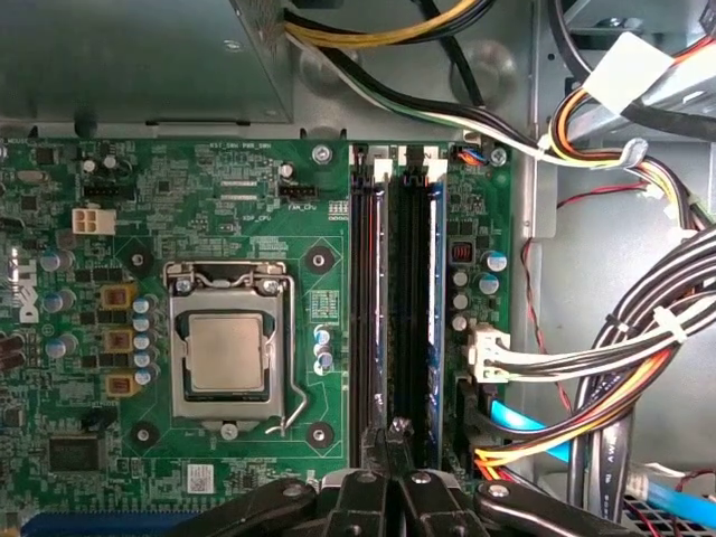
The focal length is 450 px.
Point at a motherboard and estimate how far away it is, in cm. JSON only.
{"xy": [175, 290], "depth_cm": 18.2}
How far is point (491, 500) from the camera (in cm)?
9.4
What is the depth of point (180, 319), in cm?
18.1
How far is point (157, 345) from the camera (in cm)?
18.3
